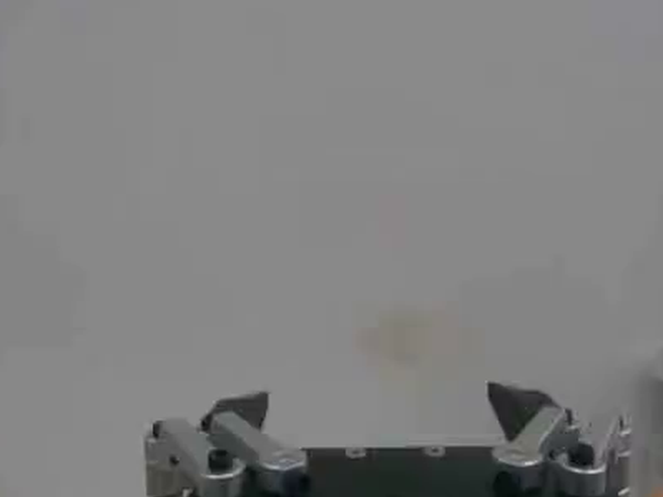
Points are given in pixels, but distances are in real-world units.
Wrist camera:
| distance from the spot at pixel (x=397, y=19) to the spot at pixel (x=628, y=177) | 38.4 cm. |
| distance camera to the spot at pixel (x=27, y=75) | 68.1 cm. |
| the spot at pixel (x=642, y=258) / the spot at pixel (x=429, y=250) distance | 30.7 cm. |
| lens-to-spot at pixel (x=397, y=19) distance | 71.7 cm. |
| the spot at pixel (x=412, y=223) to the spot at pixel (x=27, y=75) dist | 51.2 cm. |
